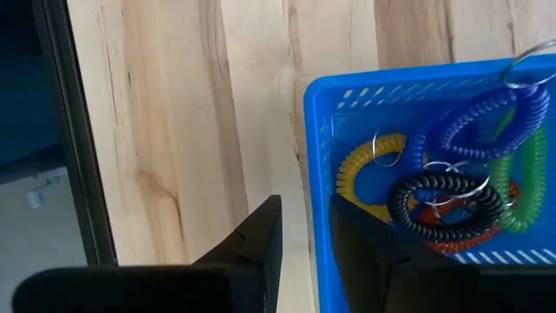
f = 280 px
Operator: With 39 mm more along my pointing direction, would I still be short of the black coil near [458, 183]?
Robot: no
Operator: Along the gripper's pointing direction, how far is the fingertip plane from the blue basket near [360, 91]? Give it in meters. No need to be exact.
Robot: About 0.03 m along the axis.
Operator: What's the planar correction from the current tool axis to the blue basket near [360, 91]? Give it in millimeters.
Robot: The gripper should go 22 mm to the right and 40 mm up.
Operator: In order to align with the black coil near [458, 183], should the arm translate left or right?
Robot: Right for the black coil near [458, 183].
